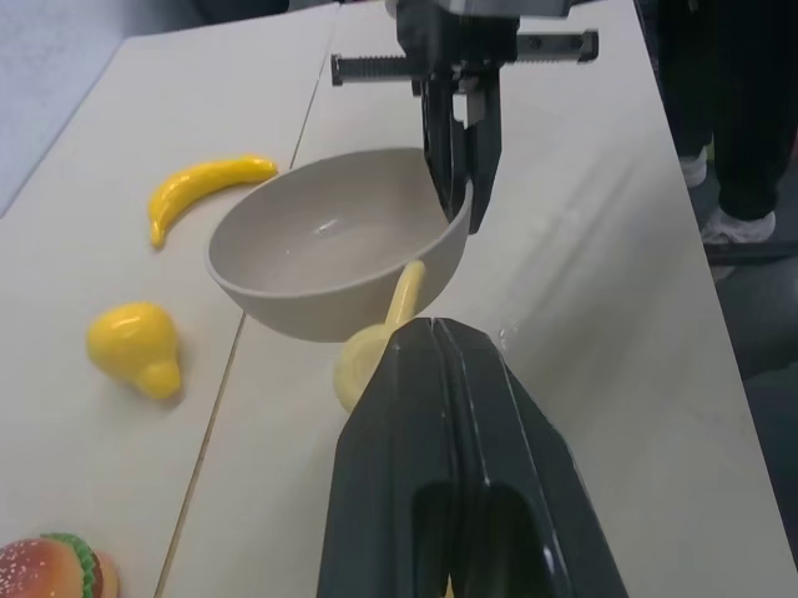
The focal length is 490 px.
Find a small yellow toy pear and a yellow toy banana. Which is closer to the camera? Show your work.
Small yellow toy pear: at (132, 348), depth ≈ 34.2 cm
Yellow toy banana: at (203, 186), depth ≈ 47.9 cm
Compare the depths: 34.2 < 47.9
Closer to the camera: small yellow toy pear
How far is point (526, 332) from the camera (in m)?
0.353
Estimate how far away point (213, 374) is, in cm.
36.0
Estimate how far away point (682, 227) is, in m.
0.377
